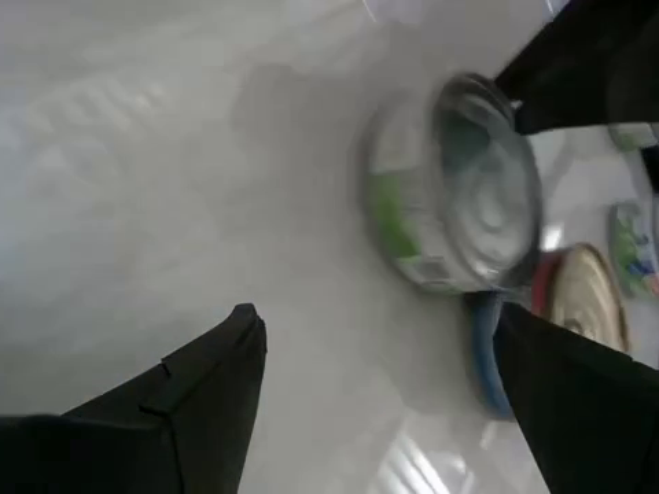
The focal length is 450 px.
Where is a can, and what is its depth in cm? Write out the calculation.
Pixel: (453, 183)
Opposite edges: (441, 85), (465, 291)
Size in the image = √((465 - 441)² + (291 - 85)²) = 207 px
Actual size ≈ 7.7 cm
Depth = focal length × actual size / size in the image = 450 × 7.7 / 207 = 16.7 cm
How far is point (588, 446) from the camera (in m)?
0.07
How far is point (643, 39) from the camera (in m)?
0.16
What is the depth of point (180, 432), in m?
0.06
